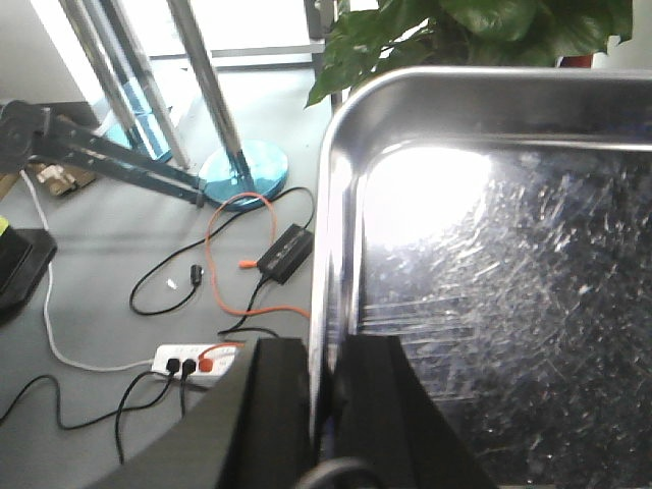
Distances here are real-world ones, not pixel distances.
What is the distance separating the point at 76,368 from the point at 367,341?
1.33m

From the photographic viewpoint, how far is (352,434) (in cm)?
8.3

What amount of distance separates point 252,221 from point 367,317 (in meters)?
1.32

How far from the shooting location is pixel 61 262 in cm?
149.6

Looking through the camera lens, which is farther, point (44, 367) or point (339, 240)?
point (44, 367)

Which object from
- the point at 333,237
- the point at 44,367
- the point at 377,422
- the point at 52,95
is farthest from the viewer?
the point at 52,95

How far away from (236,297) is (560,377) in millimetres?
1193

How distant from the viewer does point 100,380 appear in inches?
48.04

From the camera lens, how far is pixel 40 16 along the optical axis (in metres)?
1.60

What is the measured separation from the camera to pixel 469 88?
0.601 feet

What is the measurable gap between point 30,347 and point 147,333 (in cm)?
31.4

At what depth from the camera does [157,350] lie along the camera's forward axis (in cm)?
124.6

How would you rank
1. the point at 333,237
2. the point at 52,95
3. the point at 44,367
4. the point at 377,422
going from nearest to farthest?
1. the point at 377,422
2. the point at 333,237
3. the point at 44,367
4. the point at 52,95

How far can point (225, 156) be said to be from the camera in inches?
63.87

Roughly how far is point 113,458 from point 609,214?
1.18 metres

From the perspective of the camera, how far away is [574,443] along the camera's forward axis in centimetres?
16.1

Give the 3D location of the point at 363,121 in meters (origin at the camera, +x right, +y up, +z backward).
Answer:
(0.018, 0.038, -0.189)

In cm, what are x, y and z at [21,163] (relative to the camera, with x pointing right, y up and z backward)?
(-54.0, 10.8, -93.8)

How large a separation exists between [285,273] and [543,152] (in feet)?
3.75

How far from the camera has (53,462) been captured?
111.0 centimetres

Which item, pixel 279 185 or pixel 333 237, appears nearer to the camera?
pixel 333 237

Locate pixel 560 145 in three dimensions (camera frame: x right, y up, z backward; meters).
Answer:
(0.095, 0.030, -0.196)

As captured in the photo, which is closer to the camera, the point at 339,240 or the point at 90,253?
the point at 339,240
